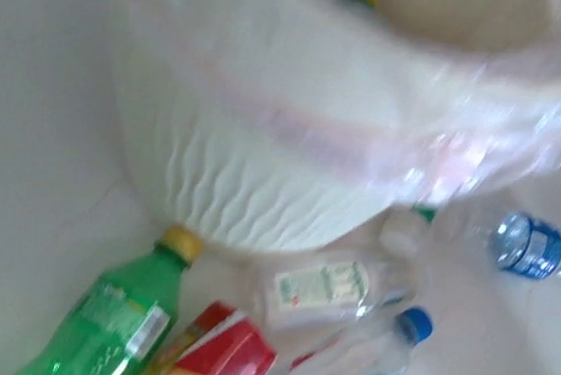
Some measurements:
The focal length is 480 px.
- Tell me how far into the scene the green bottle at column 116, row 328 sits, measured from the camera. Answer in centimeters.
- 30.1 cm.
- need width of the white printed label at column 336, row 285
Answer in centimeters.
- 3.0 cm.
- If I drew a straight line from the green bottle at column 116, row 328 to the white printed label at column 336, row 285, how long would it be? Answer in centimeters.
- 15.7 cm.
